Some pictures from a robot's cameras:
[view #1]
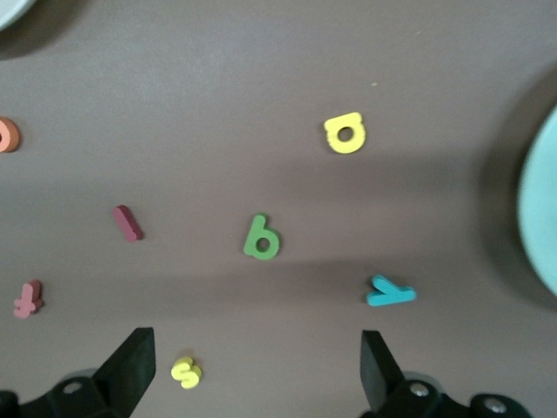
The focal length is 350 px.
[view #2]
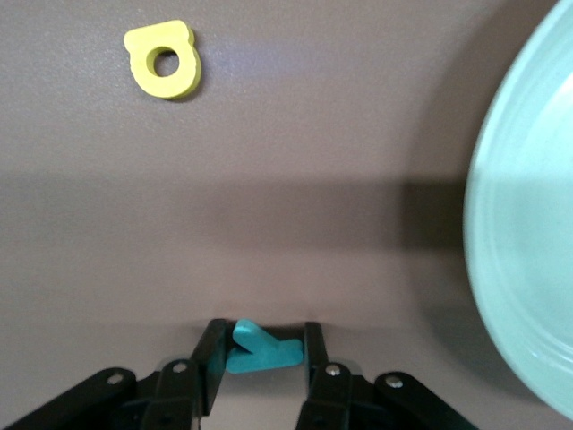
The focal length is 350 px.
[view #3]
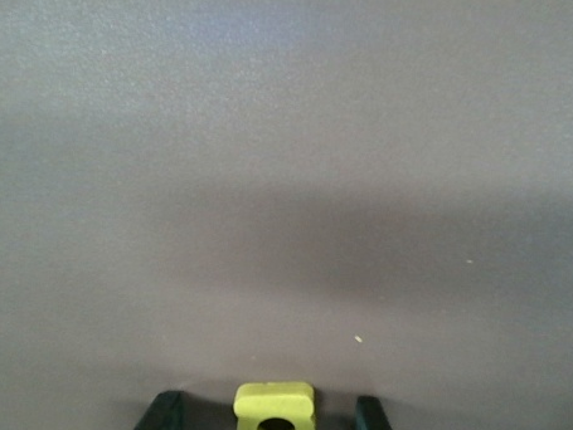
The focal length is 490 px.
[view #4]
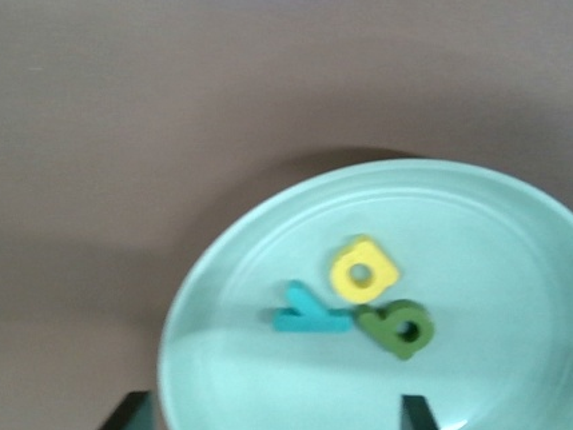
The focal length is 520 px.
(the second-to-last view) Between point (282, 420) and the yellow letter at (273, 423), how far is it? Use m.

0.003 metres.

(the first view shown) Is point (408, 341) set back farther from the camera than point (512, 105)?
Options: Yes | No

Yes

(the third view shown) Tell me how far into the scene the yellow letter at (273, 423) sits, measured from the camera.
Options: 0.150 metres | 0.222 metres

0.150 metres

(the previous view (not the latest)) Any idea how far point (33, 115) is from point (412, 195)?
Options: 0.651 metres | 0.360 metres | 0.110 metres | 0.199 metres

0.110 metres

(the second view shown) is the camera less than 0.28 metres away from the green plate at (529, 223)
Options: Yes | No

Yes

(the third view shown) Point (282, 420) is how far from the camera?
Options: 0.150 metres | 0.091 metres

0.150 metres

